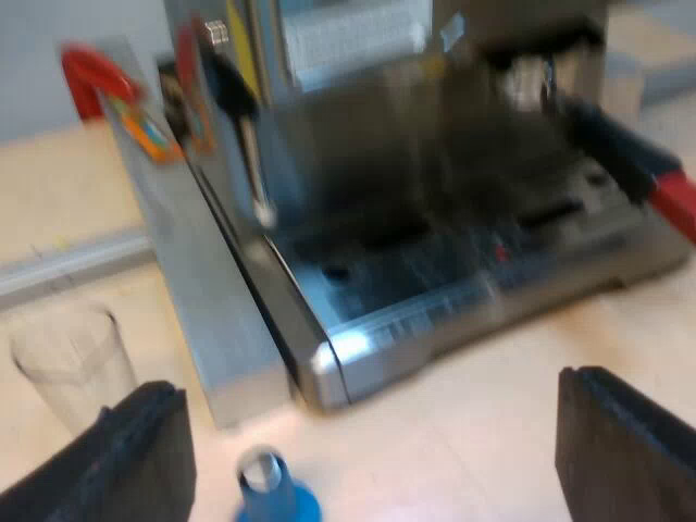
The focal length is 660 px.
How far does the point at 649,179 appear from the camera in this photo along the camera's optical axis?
416 millimetres

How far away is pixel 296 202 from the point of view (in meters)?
0.478

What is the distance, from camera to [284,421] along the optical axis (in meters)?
0.433

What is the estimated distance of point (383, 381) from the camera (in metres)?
0.429

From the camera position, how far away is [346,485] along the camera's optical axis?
0.398 meters

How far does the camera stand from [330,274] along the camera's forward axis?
1.486 feet

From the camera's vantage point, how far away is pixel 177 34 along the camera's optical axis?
45.7 centimetres

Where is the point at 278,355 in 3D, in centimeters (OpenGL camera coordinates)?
(-4.8, -4.8, -40.9)

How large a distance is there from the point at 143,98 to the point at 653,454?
66.5 centimetres

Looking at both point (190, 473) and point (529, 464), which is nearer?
point (190, 473)

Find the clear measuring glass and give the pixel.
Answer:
(65, 364)

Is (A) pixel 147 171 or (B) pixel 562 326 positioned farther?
(A) pixel 147 171

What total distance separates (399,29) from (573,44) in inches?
5.21

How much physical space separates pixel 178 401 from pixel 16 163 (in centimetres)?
66.4

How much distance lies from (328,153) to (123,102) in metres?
0.298

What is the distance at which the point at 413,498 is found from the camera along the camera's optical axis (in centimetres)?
39.0

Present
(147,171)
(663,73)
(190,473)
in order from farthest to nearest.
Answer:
(663,73) > (147,171) > (190,473)

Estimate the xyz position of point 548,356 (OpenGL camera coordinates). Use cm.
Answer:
(13.3, -5.5, -46.1)
